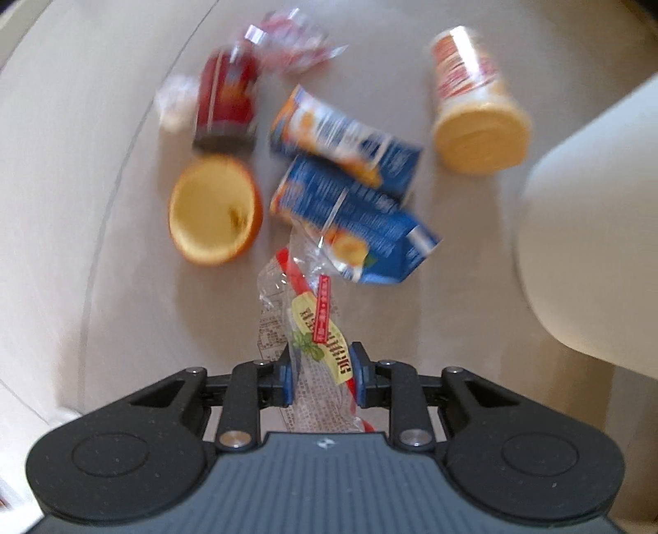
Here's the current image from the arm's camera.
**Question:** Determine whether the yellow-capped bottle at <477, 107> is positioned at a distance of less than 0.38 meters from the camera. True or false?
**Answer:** true

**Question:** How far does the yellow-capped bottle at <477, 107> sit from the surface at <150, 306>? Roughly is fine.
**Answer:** 0.30 meters

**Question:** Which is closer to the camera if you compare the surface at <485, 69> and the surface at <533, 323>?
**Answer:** the surface at <485, 69>

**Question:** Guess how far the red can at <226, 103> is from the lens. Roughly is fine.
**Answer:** 0.19 meters

